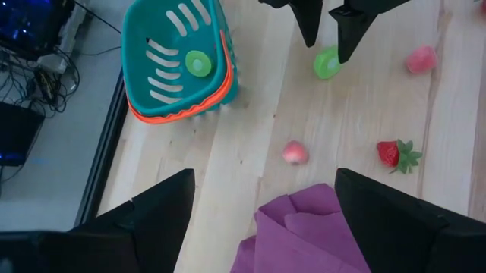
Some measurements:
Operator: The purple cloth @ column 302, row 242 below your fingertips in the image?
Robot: Yes.
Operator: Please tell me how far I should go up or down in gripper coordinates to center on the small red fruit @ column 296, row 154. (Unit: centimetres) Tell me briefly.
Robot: It's 7.3 cm down in the gripper's frame.
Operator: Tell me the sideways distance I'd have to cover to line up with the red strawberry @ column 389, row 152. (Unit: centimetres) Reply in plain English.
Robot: Roughly 15.3 cm to the right for the red strawberry @ column 389, row 152.
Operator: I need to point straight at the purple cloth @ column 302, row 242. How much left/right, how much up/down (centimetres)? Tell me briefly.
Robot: Jog 4.9 cm to the right and 13.1 cm down.
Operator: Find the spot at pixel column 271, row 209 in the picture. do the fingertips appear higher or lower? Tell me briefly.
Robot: In the picture, the fingertips appear higher than the spot at pixel column 271, row 209.
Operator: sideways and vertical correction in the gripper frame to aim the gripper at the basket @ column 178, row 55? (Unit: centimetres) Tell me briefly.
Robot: Move 13.7 cm to the left and 4.5 cm up.
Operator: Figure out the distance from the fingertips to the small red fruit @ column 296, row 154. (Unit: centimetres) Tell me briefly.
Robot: Approximately 21.7 cm.
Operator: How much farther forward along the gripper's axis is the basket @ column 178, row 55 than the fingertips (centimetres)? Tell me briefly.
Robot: Around 38.6 cm forward.
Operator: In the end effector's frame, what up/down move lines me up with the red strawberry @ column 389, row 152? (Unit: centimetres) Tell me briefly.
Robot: It's 5.4 cm down in the gripper's frame.
